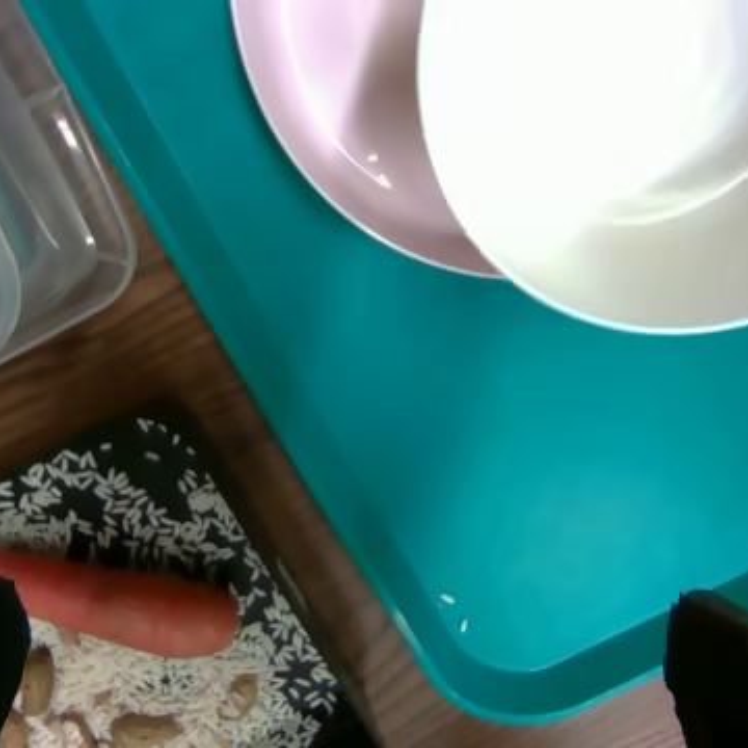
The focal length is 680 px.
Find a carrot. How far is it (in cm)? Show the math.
Position in the image: (77, 595)
Edges: (53, 624), (69, 562)
Apparent size = sqrt((69 - 53)**2 + (624 - 562)**2) = 64 px
Physical size ~ 2.2 cm
Depth = focal length * physical size / apparent size = 680 * 2.2 / 64 = 23.4 cm
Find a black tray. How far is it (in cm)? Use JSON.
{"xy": [202, 518], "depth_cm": 26.4}
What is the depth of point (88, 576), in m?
0.250
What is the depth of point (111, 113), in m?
0.217
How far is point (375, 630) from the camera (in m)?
0.286
